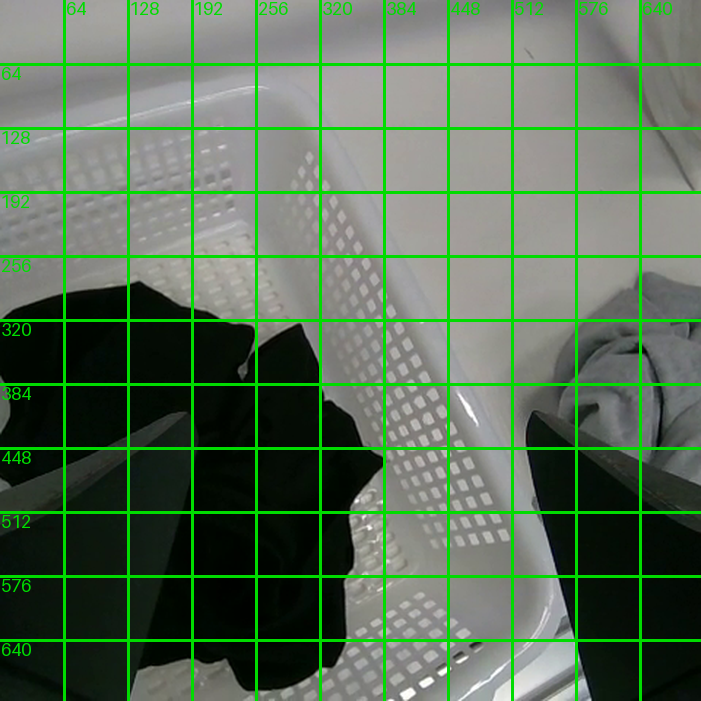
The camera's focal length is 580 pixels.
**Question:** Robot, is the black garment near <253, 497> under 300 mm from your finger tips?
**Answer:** Yes

